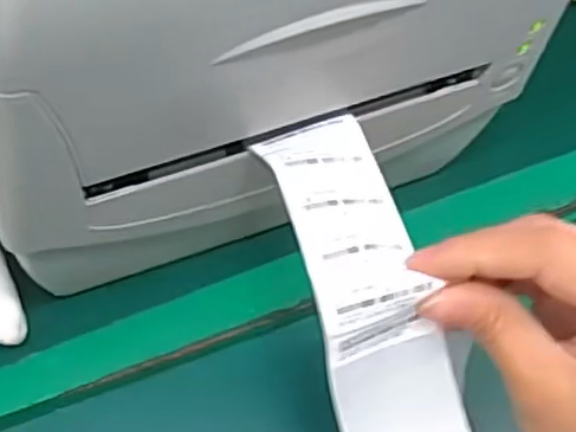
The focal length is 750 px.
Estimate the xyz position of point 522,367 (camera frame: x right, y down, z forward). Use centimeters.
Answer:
(7.2, 5.0, 25.0)

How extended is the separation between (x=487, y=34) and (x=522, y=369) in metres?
0.121

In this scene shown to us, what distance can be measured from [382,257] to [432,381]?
5.3cm

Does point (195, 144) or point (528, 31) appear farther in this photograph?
point (528, 31)

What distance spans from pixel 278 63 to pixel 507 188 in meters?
0.191

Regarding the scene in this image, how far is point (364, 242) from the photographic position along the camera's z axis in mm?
252

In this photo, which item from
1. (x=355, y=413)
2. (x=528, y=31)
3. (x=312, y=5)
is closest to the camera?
(x=312, y=5)

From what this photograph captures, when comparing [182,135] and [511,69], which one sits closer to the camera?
[182,135]

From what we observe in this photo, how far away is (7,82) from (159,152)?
2.65 inches

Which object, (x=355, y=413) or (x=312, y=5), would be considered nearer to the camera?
(x=312, y=5)

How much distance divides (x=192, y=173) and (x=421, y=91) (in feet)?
0.310

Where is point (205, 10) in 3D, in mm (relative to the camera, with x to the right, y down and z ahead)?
(-26, -59, 226)

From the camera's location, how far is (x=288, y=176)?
257 mm

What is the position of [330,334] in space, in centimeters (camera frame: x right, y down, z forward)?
(1.2, 3.9, 24.7)

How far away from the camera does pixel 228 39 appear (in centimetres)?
23.5

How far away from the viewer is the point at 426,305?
25.5cm

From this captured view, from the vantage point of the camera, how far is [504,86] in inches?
12.69

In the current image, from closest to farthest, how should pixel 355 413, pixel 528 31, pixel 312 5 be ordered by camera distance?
pixel 312 5 → pixel 355 413 → pixel 528 31

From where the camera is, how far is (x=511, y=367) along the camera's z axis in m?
0.252

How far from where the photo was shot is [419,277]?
0.251 m

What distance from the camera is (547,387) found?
0.809 ft

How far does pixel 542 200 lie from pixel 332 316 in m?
0.190

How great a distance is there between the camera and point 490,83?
315 mm
